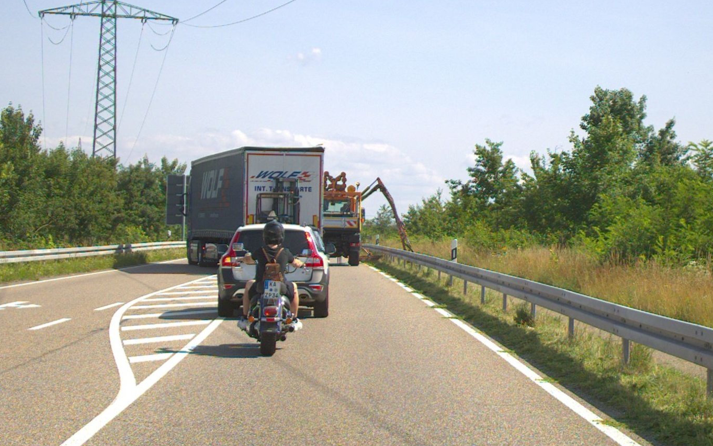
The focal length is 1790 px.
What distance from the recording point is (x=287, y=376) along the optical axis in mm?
18062

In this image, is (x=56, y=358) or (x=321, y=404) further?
(x=56, y=358)

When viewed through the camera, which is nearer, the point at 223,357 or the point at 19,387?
the point at 19,387

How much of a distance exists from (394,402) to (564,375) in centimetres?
358

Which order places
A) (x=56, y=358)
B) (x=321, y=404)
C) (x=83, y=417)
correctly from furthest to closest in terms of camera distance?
(x=56, y=358) > (x=321, y=404) > (x=83, y=417)

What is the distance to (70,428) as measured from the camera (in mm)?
13103

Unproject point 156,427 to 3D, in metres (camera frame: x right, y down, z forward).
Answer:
(-1.48, 1.51, 13.30)

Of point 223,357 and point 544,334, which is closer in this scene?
point 223,357

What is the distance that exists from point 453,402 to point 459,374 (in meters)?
3.05

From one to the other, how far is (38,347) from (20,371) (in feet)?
11.8

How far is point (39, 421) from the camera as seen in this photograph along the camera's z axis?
1366cm

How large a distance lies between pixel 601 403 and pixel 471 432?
262 centimetres

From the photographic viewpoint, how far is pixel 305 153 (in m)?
56.7

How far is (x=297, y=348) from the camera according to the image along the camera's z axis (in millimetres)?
21891

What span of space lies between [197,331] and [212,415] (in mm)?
10946

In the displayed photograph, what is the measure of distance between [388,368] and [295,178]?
37.9 metres

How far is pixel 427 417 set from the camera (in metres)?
14.3

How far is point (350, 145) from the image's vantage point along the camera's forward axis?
187 ft

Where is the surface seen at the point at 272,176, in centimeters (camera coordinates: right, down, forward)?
(-266, -146, 5671)

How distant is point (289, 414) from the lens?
46.9 feet

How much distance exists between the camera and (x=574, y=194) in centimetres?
7718

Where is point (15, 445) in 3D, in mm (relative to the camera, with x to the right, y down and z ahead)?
(-2308, 1498, 12179)

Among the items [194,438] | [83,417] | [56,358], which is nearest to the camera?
[194,438]
